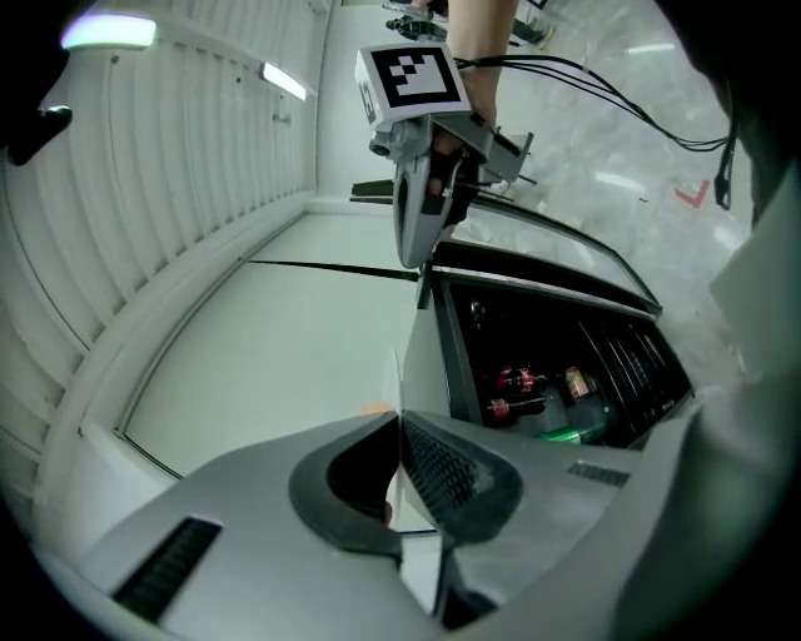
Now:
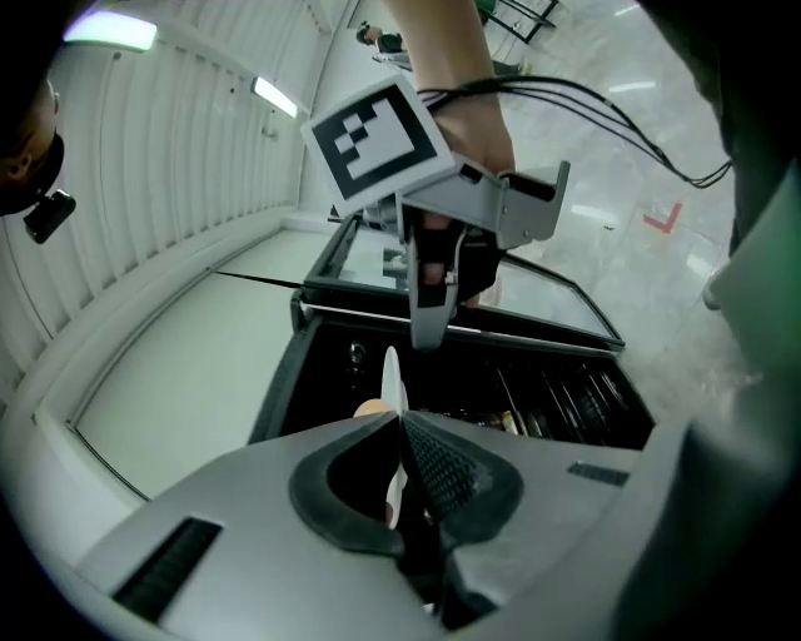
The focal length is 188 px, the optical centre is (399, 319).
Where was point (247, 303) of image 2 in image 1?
[287, 287]
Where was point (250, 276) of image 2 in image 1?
[283, 261]
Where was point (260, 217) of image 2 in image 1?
[282, 203]
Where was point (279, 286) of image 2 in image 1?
[313, 268]
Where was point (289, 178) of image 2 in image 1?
[304, 162]
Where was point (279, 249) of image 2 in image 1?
[306, 233]
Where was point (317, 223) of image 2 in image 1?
[339, 204]
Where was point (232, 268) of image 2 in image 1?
[264, 256]
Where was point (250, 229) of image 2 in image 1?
[275, 216]
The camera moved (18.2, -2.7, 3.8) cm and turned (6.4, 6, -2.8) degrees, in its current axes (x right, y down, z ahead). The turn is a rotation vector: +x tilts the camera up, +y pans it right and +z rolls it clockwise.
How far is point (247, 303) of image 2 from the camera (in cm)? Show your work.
Same point in image 1: (287, 287)
Lens distortion: too large to triangulate
Depth by eye: about 128.4 cm
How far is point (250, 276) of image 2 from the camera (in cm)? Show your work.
Same point in image 1: (283, 261)
Lens distortion: too large to triangulate
Depth by eye: about 157.9 cm
